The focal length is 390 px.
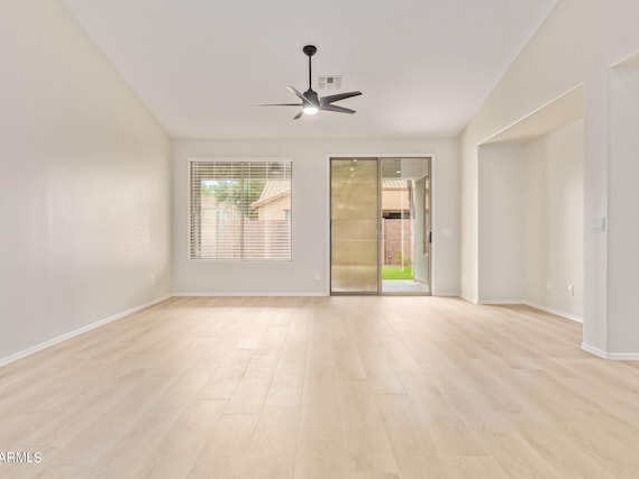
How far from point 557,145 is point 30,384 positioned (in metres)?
6.23

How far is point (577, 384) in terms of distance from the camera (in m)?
2.72

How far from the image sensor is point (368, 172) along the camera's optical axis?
7036mm

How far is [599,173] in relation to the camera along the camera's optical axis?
3.38 m

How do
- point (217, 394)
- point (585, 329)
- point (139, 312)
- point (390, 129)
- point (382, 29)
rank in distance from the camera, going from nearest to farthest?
1. point (217, 394)
2. point (585, 329)
3. point (382, 29)
4. point (139, 312)
5. point (390, 129)

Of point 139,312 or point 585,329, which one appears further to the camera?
point 139,312

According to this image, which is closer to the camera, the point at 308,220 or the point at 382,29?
the point at 382,29

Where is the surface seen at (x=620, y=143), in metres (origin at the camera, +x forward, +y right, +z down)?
(3.26, 2.51, -0.81)

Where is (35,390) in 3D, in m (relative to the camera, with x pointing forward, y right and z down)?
(2.65, -1.90, 1.02)

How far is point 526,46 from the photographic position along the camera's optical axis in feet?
15.1

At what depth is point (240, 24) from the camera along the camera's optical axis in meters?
4.32

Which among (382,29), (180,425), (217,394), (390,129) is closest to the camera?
(180,425)

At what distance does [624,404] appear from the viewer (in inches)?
93.6

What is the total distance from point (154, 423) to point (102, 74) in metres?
4.34

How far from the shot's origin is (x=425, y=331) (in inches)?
170

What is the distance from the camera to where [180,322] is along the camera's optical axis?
486 cm

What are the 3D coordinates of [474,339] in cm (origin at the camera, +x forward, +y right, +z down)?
(397, 157, 101)

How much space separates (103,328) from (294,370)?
2.76 metres

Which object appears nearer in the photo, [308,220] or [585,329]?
[585,329]

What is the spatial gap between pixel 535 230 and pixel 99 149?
6.00 metres

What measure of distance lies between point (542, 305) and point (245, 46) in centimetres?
529

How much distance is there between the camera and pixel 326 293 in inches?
274

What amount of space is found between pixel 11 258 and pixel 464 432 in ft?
12.2
